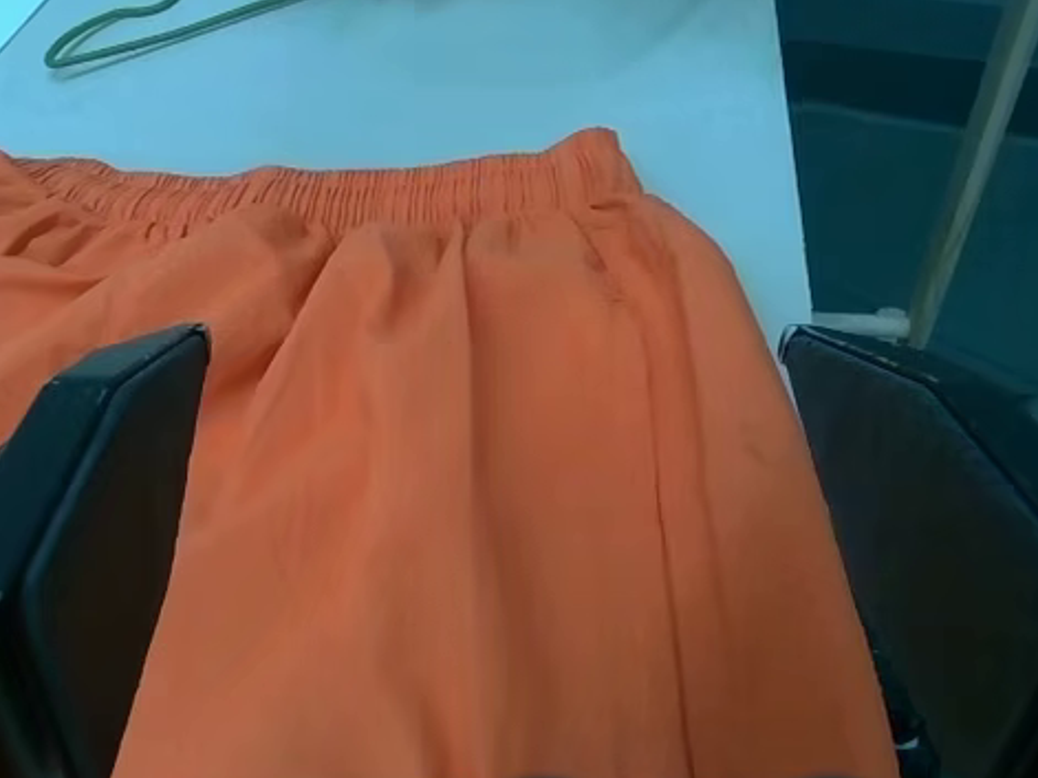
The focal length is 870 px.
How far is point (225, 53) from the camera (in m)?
0.428
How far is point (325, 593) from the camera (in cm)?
21.0
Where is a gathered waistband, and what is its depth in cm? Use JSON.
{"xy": [582, 170], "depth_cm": 29.3}
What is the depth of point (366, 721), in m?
0.188
